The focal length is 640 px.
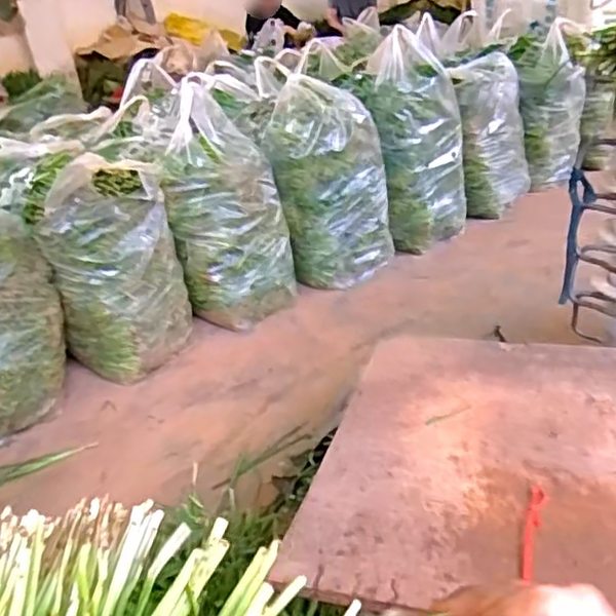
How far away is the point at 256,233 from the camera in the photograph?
5.434 ft

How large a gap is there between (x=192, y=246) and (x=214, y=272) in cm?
8.3

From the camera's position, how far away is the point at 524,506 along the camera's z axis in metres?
0.568

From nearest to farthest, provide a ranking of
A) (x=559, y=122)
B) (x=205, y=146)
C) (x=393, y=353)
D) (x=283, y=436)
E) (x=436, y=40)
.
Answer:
(x=393, y=353)
(x=283, y=436)
(x=205, y=146)
(x=559, y=122)
(x=436, y=40)

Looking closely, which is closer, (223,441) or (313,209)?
(223,441)

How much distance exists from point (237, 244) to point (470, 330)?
0.617 meters

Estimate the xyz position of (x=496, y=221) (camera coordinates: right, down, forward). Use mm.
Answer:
(623, -287, 2116)

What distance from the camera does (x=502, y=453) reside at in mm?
637

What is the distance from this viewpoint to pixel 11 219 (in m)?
1.316

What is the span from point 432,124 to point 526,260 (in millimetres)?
480

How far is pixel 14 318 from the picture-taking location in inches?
53.43

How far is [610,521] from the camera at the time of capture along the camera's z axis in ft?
1.770

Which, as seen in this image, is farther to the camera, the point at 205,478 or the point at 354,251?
the point at 354,251

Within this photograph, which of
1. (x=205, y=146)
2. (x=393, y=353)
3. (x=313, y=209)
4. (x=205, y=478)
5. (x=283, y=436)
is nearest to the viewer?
(x=393, y=353)

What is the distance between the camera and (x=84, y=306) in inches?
56.06

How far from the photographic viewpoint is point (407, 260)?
6.411 feet

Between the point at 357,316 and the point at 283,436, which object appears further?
the point at 357,316

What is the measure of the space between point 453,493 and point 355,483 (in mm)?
93

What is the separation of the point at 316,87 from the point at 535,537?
149.3 cm

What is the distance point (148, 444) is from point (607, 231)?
37.07 inches

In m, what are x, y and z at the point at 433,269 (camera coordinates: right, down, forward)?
(0.370, -0.113, 1.884)

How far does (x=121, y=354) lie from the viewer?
4.842ft

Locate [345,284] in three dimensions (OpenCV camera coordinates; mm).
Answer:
(109, -67, 1865)
